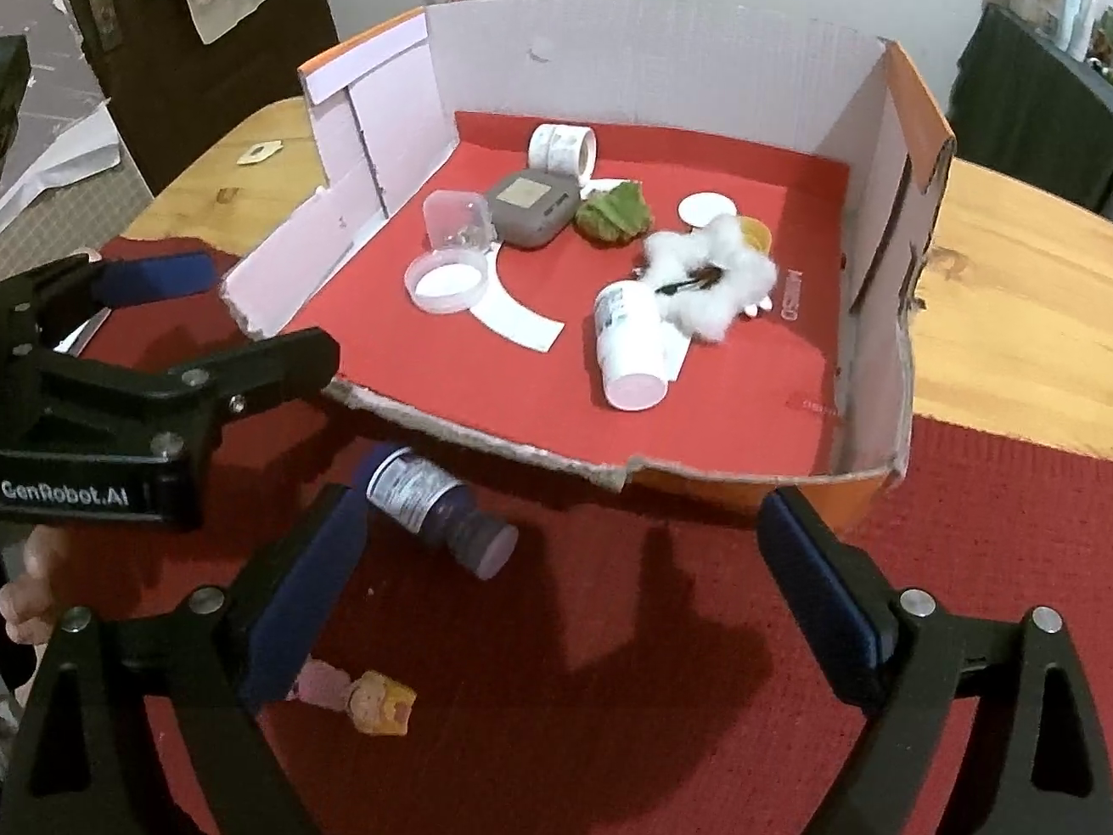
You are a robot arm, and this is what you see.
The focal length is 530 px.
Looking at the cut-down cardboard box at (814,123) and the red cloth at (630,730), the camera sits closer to the red cloth.
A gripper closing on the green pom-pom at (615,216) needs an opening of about 3.6 cm.
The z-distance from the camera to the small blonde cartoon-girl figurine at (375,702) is 12.6 cm.
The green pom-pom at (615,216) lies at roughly 24.9 cm from the camera.
